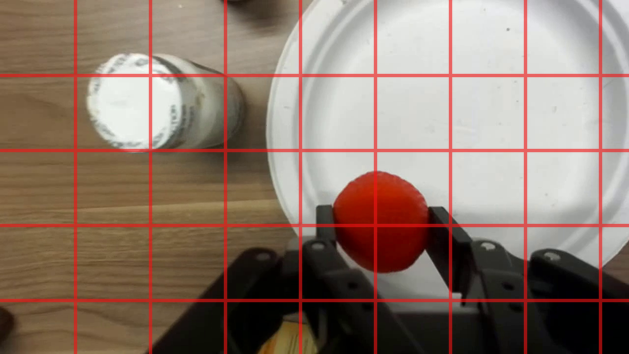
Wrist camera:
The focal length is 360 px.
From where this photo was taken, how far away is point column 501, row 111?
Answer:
about 20.8 centimetres
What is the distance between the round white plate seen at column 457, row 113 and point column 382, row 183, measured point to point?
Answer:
about 8.6 centimetres
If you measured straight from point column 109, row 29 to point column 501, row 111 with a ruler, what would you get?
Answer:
about 24.0 centimetres
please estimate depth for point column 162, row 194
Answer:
about 23.6 centimetres
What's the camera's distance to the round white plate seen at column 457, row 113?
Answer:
about 21.2 centimetres
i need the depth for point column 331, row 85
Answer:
about 21.6 centimetres
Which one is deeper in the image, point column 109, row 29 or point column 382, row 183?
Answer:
point column 109, row 29
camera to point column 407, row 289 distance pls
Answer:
about 21.8 centimetres
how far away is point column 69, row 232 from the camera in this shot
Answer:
about 24.6 centimetres
